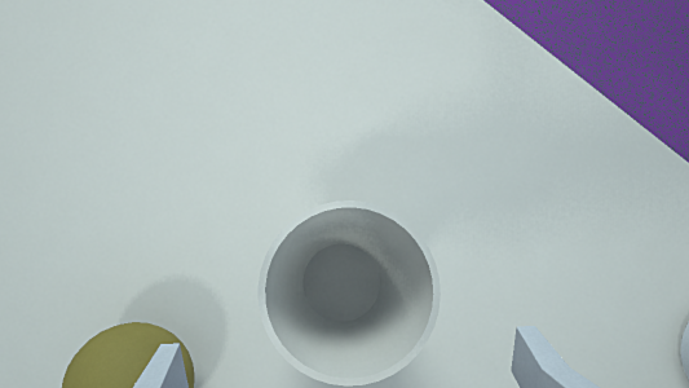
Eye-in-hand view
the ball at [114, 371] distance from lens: 22.3 centimeters.
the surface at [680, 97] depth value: 118.8 centimeters.
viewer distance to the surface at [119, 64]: 30.9 centimeters.
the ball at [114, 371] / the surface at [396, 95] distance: 22.5 centimeters.
